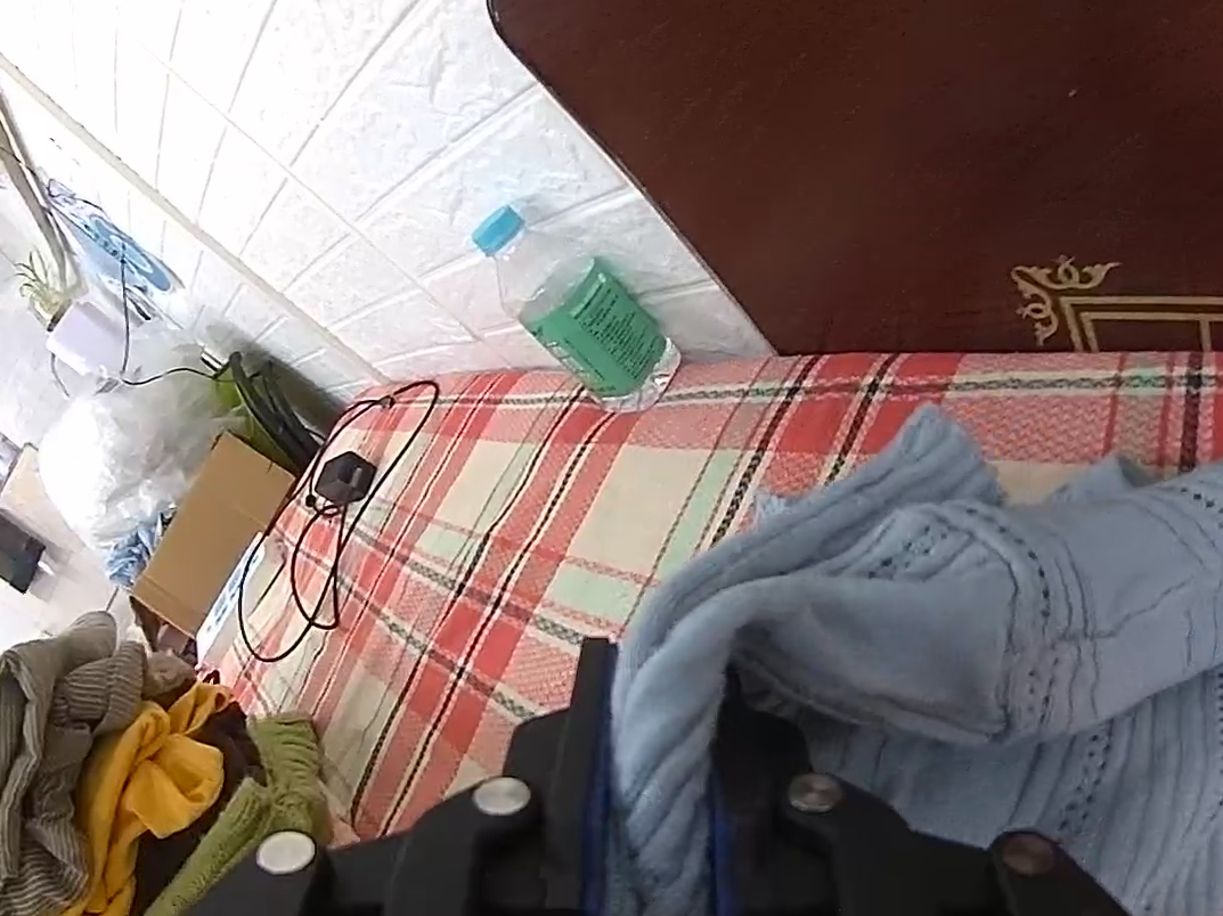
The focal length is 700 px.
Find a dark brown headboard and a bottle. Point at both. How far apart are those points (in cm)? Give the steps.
Dark brown headboard: pixel (961, 59), depth: about 17.4 cm
Bottle: pixel (575, 305), depth: about 40.3 cm
Difference across the image: about 14.6 cm
Depth difference = 40.3 - 17.4 = 22.9 cm
Distance = sqrt(difference across the image^2 + depth difference^2) = sqrt(14.6^2 + 22.9^2) = 27.2 cm
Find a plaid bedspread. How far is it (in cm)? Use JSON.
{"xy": [498, 532], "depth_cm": 47.4}
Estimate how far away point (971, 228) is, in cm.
23.4
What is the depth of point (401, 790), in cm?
38.6
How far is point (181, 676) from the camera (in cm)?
41.1
